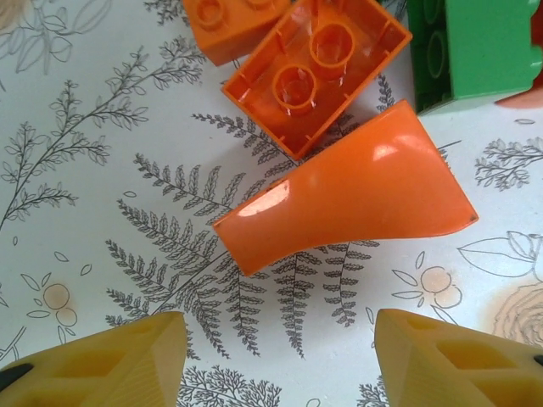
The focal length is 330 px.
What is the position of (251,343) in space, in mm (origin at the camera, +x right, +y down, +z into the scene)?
(-9, 57, 133)

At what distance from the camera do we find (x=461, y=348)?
0.232 feet

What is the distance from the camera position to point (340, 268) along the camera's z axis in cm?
12.5

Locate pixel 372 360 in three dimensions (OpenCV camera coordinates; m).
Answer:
(0.038, 0.061, 0.128)

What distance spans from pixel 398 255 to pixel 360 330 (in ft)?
0.107

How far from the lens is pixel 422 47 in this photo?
107 millimetres

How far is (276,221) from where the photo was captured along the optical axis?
9.3cm

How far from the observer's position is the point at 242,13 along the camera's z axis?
99 millimetres

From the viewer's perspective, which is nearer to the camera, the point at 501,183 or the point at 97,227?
the point at 501,183

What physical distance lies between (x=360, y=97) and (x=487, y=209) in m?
0.060

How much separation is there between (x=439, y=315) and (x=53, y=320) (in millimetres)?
160

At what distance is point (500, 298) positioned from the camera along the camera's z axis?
119 mm

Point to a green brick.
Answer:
(475, 51)

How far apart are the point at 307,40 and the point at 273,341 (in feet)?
0.367

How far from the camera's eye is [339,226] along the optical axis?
91 mm

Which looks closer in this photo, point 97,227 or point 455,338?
point 455,338

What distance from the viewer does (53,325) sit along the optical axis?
0.473ft

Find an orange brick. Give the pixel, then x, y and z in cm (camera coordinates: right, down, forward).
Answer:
(314,71), at (1.3, -4.3, 10.6)
